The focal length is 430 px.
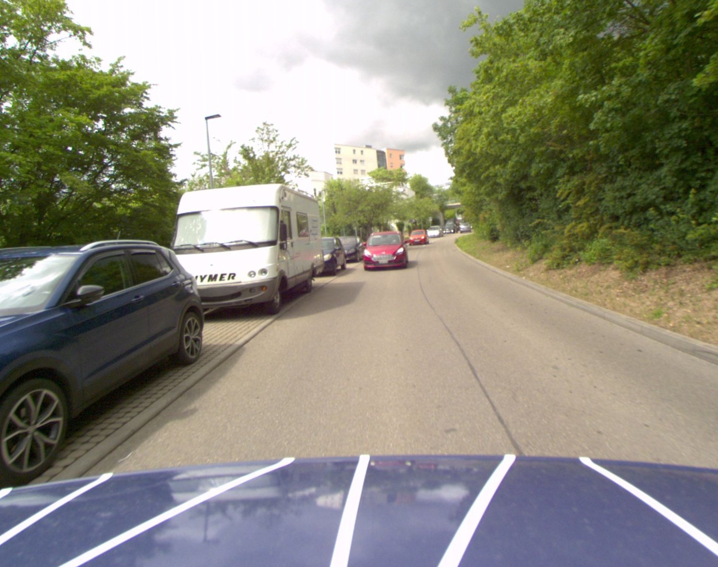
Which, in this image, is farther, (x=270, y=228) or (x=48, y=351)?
(x=270, y=228)

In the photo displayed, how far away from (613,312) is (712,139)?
2936 mm

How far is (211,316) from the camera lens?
1000 centimetres

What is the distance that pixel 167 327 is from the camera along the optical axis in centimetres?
488

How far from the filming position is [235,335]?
7.68 metres

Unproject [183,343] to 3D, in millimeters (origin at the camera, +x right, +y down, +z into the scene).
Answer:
(-2126, 711, 5358)

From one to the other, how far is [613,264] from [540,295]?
1609 mm

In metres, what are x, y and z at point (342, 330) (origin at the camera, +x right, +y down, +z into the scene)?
(-0.28, 0.81, 7.83)

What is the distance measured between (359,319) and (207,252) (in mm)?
3222

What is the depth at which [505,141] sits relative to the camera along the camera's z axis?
39.8 ft

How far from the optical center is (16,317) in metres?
4.41

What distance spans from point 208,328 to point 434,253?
21.5 metres

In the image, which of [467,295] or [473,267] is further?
[473,267]

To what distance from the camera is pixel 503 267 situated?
49.4 feet

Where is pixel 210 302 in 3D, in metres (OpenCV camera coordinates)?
(-2.72, 0.33, 8.01)

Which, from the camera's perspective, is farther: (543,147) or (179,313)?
(543,147)

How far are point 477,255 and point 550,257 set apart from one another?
8.41 meters

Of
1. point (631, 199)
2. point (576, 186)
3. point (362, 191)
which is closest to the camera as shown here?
point (631, 199)

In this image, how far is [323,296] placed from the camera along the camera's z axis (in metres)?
12.3

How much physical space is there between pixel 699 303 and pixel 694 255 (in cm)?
122

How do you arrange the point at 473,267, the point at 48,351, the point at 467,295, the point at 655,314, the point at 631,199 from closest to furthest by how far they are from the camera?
the point at 48,351 → the point at 655,314 → the point at 631,199 → the point at 467,295 → the point at 473,267

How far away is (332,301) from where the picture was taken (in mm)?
11343

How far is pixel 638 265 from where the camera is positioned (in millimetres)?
7776
